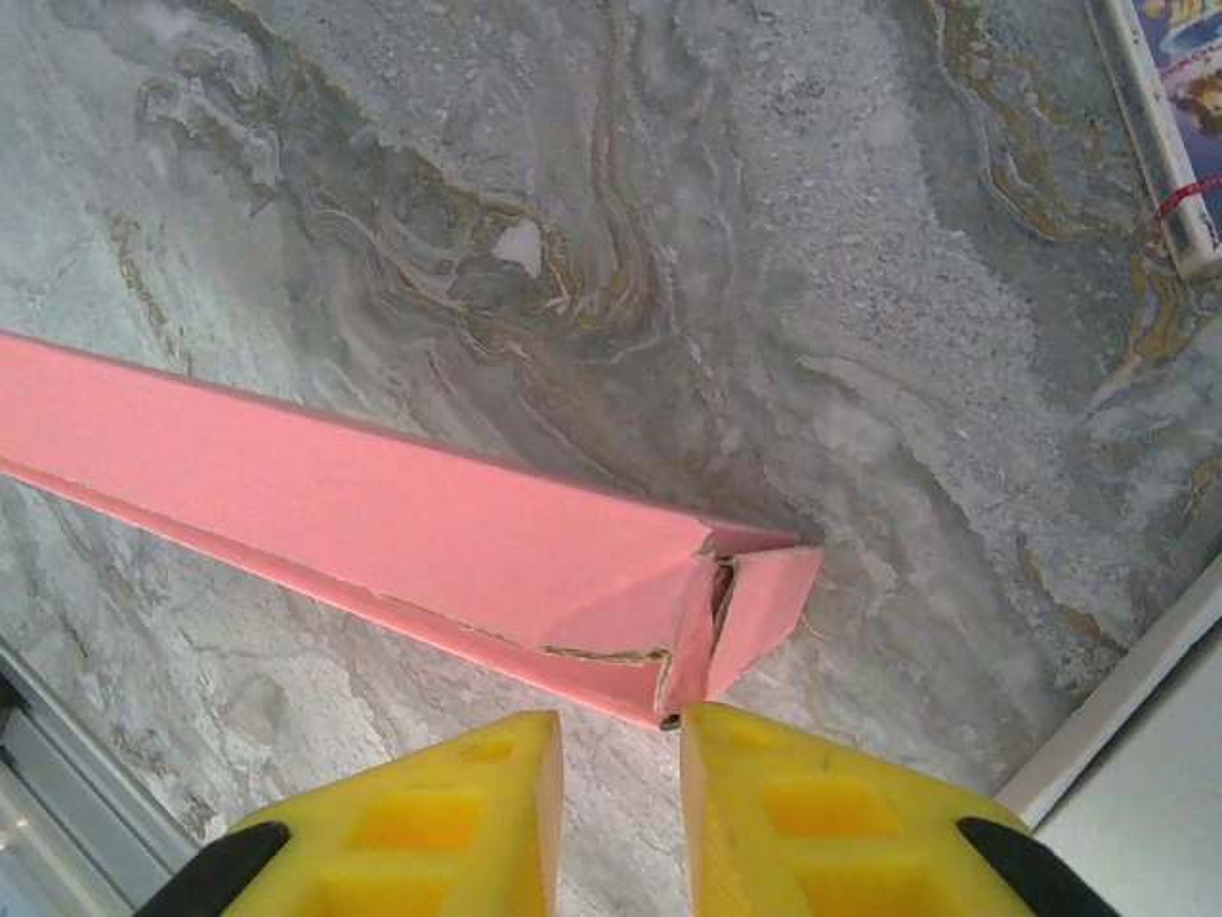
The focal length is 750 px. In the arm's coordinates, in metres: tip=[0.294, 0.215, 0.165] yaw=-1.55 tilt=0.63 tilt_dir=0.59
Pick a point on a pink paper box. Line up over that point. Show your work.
Pink paper box: pixel (631, 606)
Where the gripper would land: (649, 719)
Offset right in the image ~ -0.003 m
Offset up in the image ~ 0.015 m
Image right, in the arm's axes = (cos(yaw), sin(yaw)) = (cos(-1.55), sin(-1.55)) = (0.021, -1.000)
Image up, in the arm's axes = (-sin(yaw), cos(yaw)) = (1.000, 0.021)
Move = offset right * image right + offset up * image up = -0.003 * (0.021, -1.000) + 0.015 * (1.000, 0.021) = (0.015, 0.003) m
New position = tip + move = (0.294, 0.215) + (0.015, 0.003) = (0.309, 0.218) m
Length of the move = sqrt(0.015**2 + 0.003**2) = 0.015 m
Lined up to begin with (within 0.02 m)? 0.015 < 0.02, so yes
